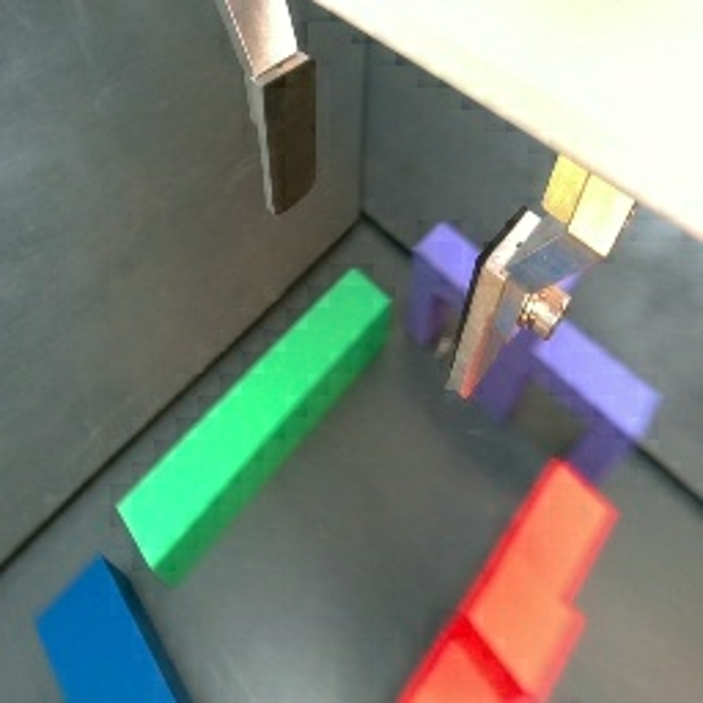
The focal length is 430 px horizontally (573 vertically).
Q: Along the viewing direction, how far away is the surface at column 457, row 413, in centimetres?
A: About 31.4cm.
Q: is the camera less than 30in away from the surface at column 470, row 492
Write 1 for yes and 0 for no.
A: 1
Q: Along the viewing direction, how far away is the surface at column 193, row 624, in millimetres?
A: About 251mm.
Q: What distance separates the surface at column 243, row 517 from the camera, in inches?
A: About 11.0in.
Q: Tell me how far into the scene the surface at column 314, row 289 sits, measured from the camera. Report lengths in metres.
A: About 0.367m.
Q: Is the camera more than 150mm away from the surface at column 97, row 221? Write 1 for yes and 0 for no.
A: 1
